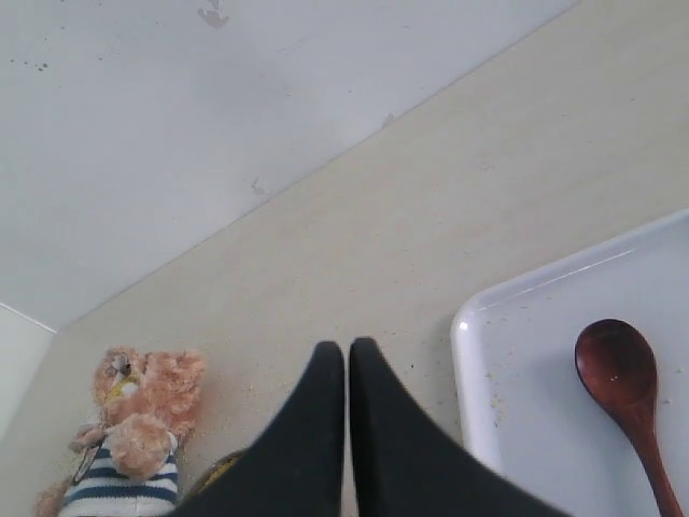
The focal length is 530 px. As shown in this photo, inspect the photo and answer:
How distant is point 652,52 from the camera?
1.514 feet

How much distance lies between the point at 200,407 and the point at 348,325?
19.1 centimetres

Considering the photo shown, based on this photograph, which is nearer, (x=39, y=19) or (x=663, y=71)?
(x=663, y=71)

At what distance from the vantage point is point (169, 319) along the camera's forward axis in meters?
0.728

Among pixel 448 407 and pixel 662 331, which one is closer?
pixel 662 331

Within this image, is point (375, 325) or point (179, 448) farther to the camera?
point (179, 448)

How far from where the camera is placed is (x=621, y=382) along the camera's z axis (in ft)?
0.969

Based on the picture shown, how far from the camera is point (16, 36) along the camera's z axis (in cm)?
57.2

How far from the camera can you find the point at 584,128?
45.7cm

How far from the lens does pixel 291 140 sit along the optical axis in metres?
0.678

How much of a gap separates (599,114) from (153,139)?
0.505 meters

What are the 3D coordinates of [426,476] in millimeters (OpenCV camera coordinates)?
(11, 30, 67)

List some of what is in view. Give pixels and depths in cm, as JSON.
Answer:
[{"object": "spoon", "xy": [624, 388], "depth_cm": 29.3}, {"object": "tray", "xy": [474, 365], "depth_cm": 37.1}, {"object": "bear", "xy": [134, 431], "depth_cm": 42.5}]

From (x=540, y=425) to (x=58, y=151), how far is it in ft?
2.080

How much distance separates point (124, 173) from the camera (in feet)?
2.314

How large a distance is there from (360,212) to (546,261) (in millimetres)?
244

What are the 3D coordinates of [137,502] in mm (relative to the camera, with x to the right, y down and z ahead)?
(-161, 208, 419)

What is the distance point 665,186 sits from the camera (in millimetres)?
370
